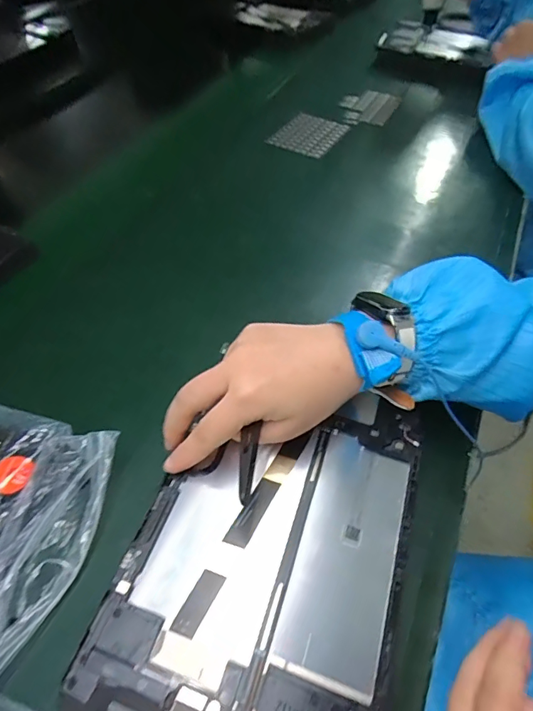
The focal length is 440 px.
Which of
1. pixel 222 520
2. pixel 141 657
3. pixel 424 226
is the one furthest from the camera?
pixel 424 226

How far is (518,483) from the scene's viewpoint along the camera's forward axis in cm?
101.2

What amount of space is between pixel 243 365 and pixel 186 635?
143mm

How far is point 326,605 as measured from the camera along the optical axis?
0.235 metres

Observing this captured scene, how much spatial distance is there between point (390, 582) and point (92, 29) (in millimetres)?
1643

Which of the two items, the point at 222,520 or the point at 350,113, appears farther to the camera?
the point at 350,113

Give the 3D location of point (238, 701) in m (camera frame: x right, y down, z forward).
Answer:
(-0.013, 0.162, 0.206)

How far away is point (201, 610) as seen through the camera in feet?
0.758

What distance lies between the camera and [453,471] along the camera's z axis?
12.06 inches

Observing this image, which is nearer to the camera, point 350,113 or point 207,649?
point 207,649

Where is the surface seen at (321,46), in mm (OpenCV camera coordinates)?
(102, -566, 806)

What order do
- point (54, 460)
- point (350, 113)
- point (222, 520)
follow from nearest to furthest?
1. point (222, 520)
2. point (54, 460)
3. point (350, 113)

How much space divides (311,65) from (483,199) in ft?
1.697

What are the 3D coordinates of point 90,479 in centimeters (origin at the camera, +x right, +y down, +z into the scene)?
(-11.5, 8.1, 28.7)

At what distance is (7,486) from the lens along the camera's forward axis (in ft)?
0.952

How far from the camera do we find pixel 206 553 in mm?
247

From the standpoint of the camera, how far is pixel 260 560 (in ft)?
0.802

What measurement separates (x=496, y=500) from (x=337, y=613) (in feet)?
3.118

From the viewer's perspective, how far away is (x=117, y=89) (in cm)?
145.5

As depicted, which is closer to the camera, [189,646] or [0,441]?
[189,646]

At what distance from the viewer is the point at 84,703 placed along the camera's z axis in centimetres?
20.7

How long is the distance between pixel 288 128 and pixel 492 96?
27.5 cm

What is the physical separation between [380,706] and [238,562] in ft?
0.306
